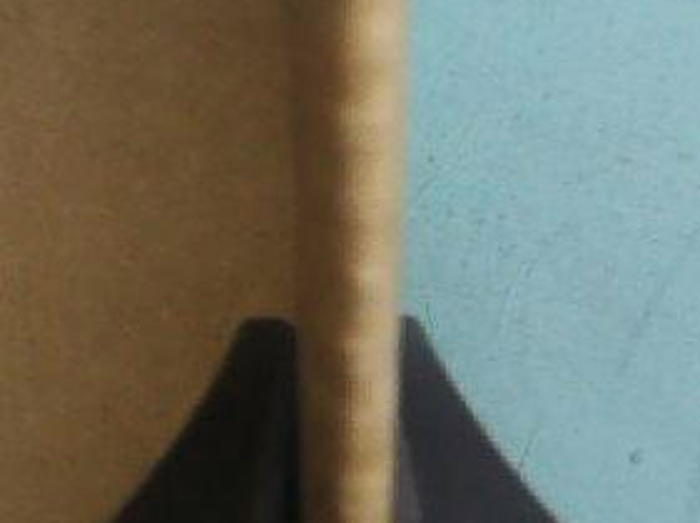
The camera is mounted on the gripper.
camera depth of point [282, 509] (meters)	0.09
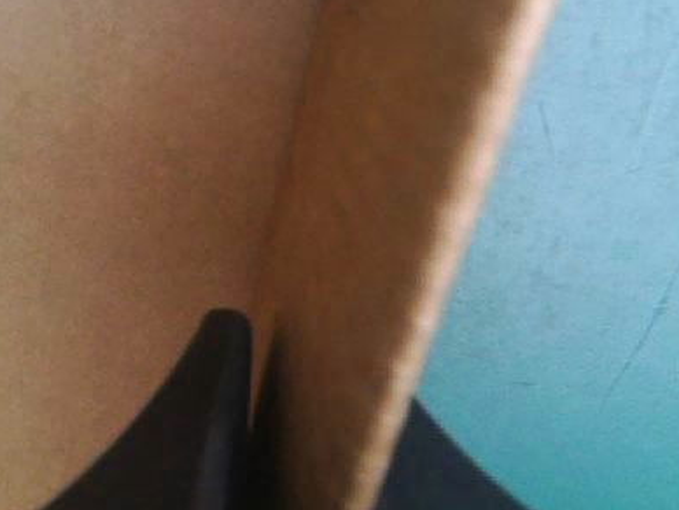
camera depth of point [77, 386] (meters)	0.21
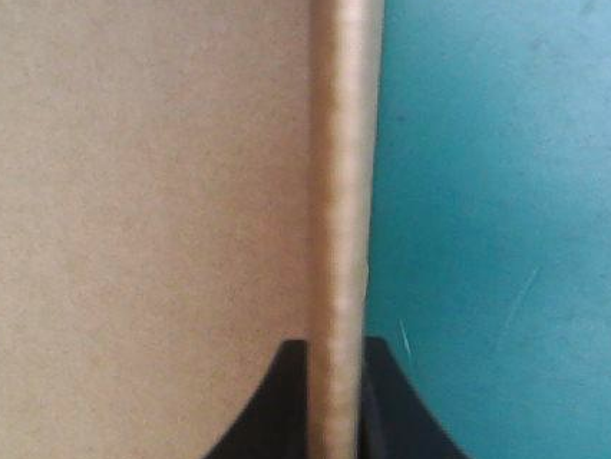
camera depth of point [502, 248] (meters)	0.17
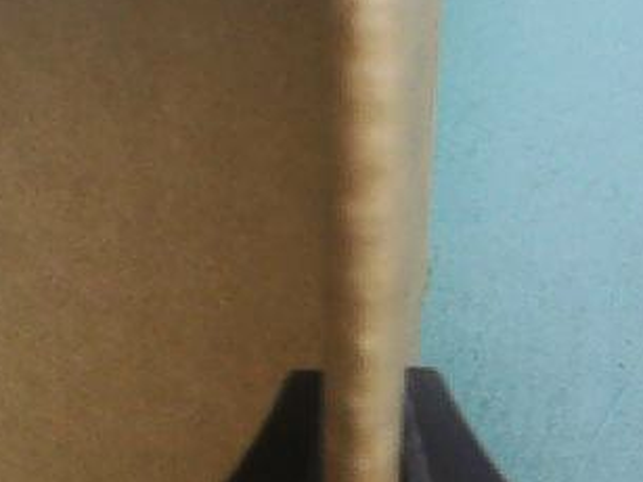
camera depth of point [537, 244] (meters)	0.41
